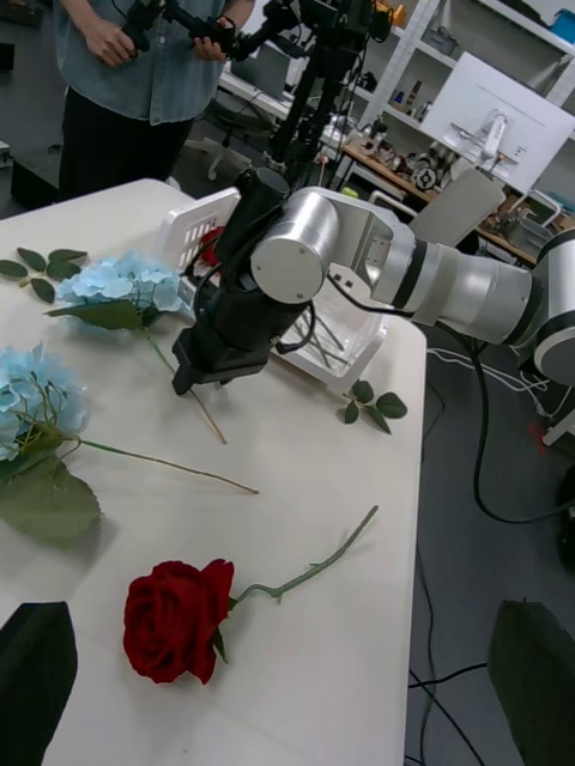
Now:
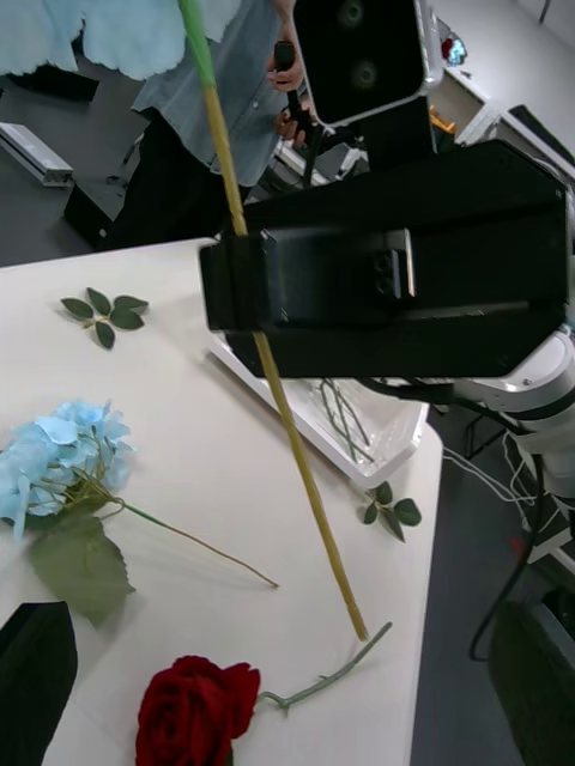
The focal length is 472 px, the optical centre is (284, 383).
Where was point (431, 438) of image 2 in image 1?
[413, 334]
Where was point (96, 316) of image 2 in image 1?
[31, 274]
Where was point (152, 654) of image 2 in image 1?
[134, 569]
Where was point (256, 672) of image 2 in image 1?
[231, 564]
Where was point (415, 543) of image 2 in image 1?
[402, 434]
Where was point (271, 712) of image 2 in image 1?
[263, 602]
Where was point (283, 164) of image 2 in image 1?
[228, 93]
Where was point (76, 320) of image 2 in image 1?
[10, 281]
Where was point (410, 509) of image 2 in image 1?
[393, 402]
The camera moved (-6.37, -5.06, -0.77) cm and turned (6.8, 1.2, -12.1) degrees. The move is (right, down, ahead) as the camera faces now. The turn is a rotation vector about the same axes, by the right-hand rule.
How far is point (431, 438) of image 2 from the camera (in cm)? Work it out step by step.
Same point in image 1: (413, 334)
Lens distortion: small
Without the rotation = (413, 334) rotated by (-6.8, -1.2, 12.1) degrees = (404, 417)
Shift in x = 404 − 431 = -27 px
Pixels from centre = 404 − 284 = 120 px
Depth = (focal length × move right − pixels from centre × move ahead) / shift = (472 × (-6.37) − 120 × (-0.77)) / (-27) = (-3006.64 − (-92.4)) / (-27) = -2914.24 / (-27) = 107.9 cm
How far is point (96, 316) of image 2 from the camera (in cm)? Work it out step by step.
Same point in image 1: (31, 274)
Lens distortion: small
Without the rotation = (31, 274) rotated by (-6.8, -1.2, 12.1) degrees = (47, 280)
Shift in x = 47 − 96 = -49 px
Pixels from centre = 47 − 284 = -237 px
Depth = (focal length × move right − pixels from centre × move ahead) / shift = (472 × (-6.37) − (-237) × (-0.77)) / (-49) = (-3006.64 − 182.49) / (-49) = -3189.13 / (-49) = 65.1 cm
